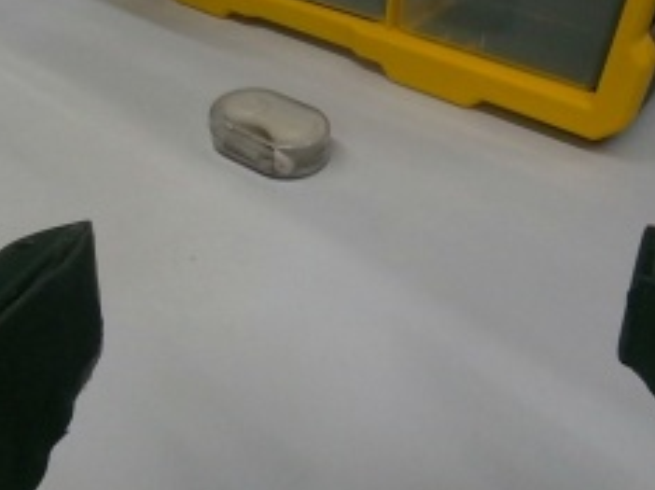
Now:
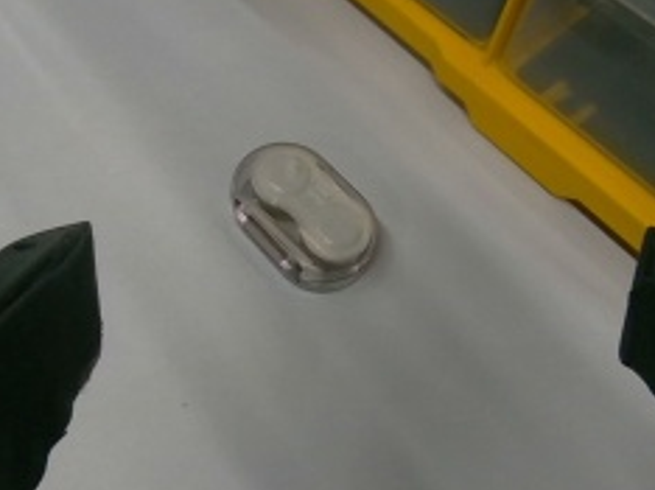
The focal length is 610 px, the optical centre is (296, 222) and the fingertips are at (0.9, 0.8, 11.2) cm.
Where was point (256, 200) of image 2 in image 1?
[230, 121]
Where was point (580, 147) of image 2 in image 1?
[480, 62]
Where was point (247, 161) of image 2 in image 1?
[218, 103]
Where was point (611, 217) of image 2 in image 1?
[515, 100]
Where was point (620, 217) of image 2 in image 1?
[520, 97]
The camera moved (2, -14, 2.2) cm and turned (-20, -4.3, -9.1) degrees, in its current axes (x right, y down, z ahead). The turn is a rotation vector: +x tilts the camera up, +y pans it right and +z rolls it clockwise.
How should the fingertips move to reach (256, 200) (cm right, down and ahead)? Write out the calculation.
In image 1: (230, 121)
Lens distortion: small
Corrected for the turn = (230, 121) rotated by (20, 4.3, 9.1) degrees = (308, -127)
Parallax in y = -127 - 200 = -327 px
Pixels from centre = -127 - 222 = -349 px
Depth = (focal length × move down - pixels from centre × move ahead) / parallax = (610 × (-14) - (-349) × 2.2) / (-327) = (-8540 - (-767.8)) / (-327) = -7772.2 / (-327) = 23.8 cm
Right of the camera = (x - centre x) × depth / focal length = (256 - 296) × 23.8 / 610 = -1.6 cm
Down from the camera = (y - centre y) × depth / focal length = (200 - 222) × 23.8 / 610 = -0.9 cm
From the fingertips = (right, down, depth) - fingertips = (-1.6, -0.9, 23.8) - (0.9, 0.8, 11.2) = (-2.5, -1.7, 12.6) cm
Between the fingers? no
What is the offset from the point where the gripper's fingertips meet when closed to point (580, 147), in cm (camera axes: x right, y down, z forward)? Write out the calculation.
In image 1: (480, 62)
Lens distortion: small
Corrected for the turn = (480, 62) rotated by (20, 4.3, 9.1) degrees = (615, -164)
Parallax in y = -164 - 147 = -311 px
Pixels from centre = -164 - 222 = -386 px
Depth = (focal length × move down - pixels from centre × move ahead) / parallax = (610 × (-14) - (-386) × 2.2) / (-311) = (-8540 - (-849.2)) / (-311) = -7690.8 / (-311) = 24.7 cm
Right of the camera = (x - centre x) × depth / focal length = (580 - 296) × 24.7 / 610 = 11.5 cm
Down from the camera = (y - centre y) × depth / focal length = (147 - 222) × 24.7 / 610 = -3.0 cm
From the fingertips = (right, down, depth) - fingertips = (11.5, -3.0, 24.7) - (0.9, 0.8, 11.2) = (10.6, -3.8, 13.5) cm
Between the fingers? no
